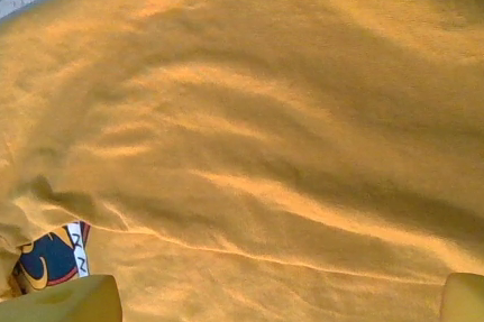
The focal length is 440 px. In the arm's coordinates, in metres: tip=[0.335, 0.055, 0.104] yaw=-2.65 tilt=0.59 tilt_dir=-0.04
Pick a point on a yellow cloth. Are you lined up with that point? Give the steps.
Yellow cloth: at (355, 95)
Where the gripper would land: (395, 188)
Offset right in the image ≈ -0.018 m
Offset up in the image ≈ 0.034 m
Image right, in the arm's axes = (cos(yaw), sin(yaw)) = (cos(-2.65), sin(-2.65)) = (-0.882, -0.472)
Image up, in the arm's axes = (-sin(yaw), cos(yaw)) = (0.472, -0.882)
Move = offset right · image right + offset up · image up = -0.018 · (-0.882, -0.472) + 0.034 · (0.472, -0.882) = (0.032, -0.021) m
Target = tip + move = (0.335, 0.055) + (0.032, -0.021) = (0.367, 0.034) m
Distance to move = √(0.032² + (-0.021)²) = 0.038 m
Lined up (within 0.02 m)? 0.038 ≥ 0.02, so no
